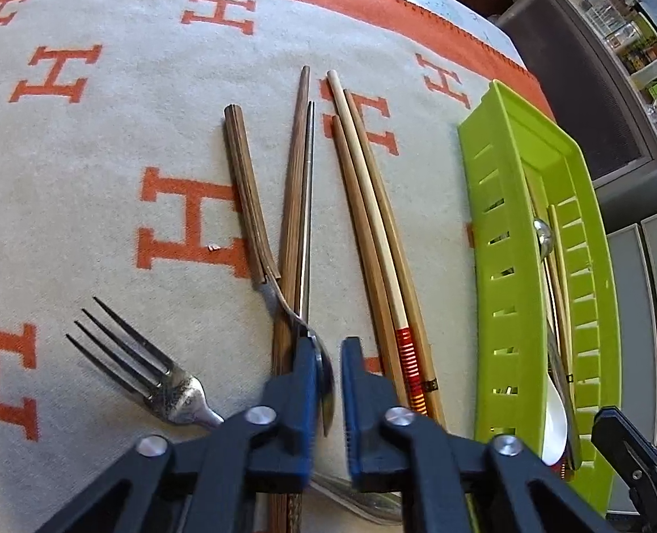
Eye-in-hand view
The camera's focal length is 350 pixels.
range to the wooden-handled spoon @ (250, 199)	14.2 centimetres
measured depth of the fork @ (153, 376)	11.1 centimetres
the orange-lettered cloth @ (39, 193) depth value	10.7 centimetres
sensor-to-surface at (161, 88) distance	14.2 centimetres
